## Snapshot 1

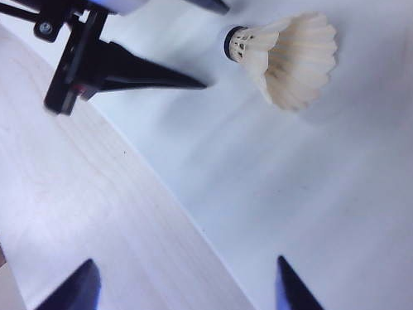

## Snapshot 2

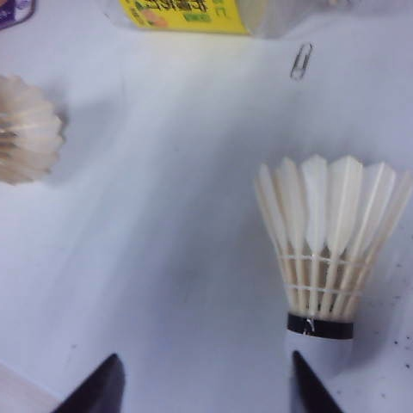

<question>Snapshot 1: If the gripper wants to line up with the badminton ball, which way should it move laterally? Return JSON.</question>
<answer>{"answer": "right"}</answer>
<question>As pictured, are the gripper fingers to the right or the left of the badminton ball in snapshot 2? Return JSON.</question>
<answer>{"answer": "right"}</answer>
